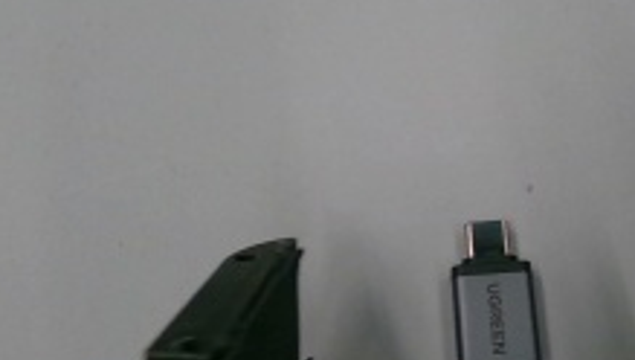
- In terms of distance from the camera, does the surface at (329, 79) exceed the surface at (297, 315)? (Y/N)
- Y
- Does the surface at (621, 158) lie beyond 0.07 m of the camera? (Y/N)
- Y
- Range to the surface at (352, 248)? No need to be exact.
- 0.12 m or so.
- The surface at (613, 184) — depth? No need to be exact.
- Its depth is about 0.11 m.
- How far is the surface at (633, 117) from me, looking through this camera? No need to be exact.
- It's roughly 0.12 m from the lens.
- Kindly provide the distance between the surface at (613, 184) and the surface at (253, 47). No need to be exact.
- They're about 0.08 m apart.
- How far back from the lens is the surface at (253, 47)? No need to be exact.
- Its depth is about 0.14 m.
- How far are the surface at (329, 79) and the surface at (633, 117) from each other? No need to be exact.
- That's roughly 0.06 m.
